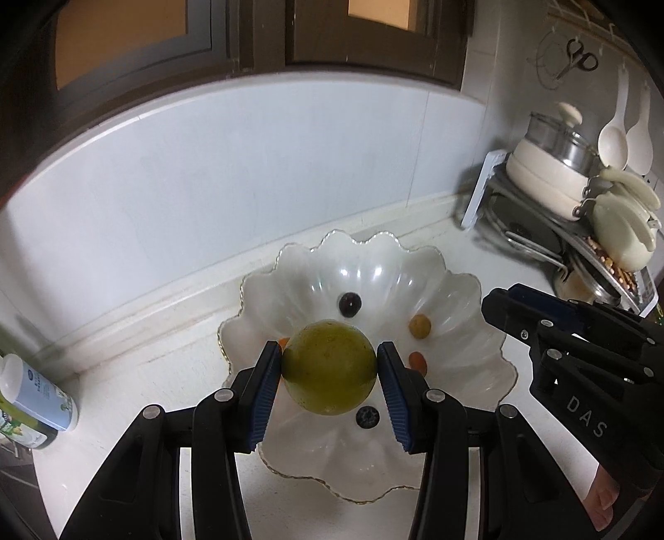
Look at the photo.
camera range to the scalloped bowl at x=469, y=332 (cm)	25
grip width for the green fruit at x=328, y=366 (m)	0.04
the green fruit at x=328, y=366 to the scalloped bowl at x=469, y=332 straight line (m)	0.22
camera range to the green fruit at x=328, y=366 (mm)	101
